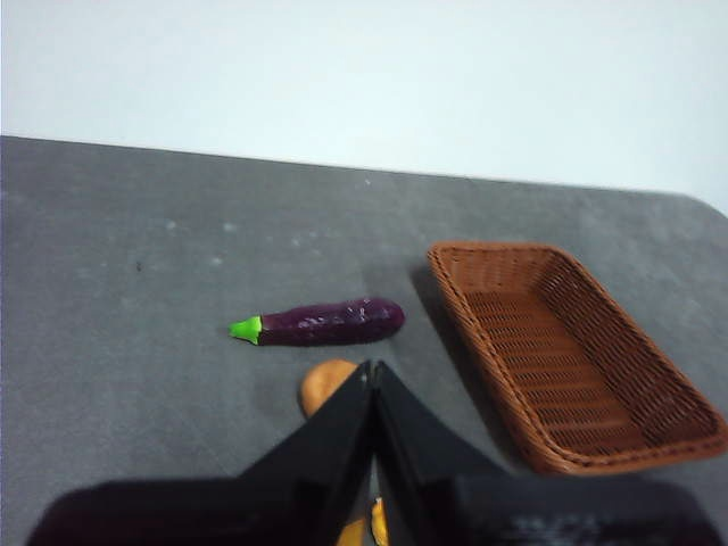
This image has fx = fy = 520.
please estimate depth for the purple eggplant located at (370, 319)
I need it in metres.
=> 0.504 m
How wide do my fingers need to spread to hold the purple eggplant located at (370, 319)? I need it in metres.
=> 0.038 m
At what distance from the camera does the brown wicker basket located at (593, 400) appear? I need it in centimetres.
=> 51.6 cm
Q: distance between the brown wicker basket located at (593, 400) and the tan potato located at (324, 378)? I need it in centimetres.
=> 28.2 cm
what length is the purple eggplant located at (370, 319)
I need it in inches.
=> 6.7 in
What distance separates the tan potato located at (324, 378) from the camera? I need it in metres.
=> 0.408 m
